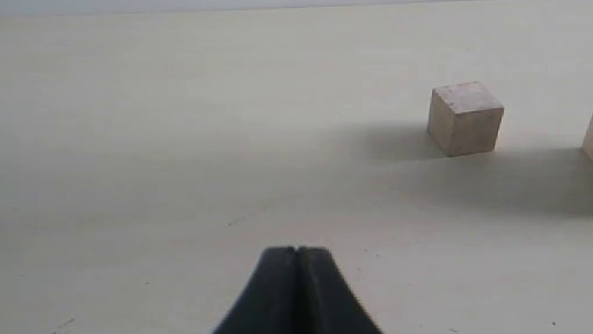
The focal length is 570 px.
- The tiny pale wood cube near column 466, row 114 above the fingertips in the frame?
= Yes
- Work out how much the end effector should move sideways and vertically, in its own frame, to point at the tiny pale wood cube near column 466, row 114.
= Right by 122 millimeters, then down by 58 millimeters
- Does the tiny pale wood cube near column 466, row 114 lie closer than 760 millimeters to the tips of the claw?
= Yes
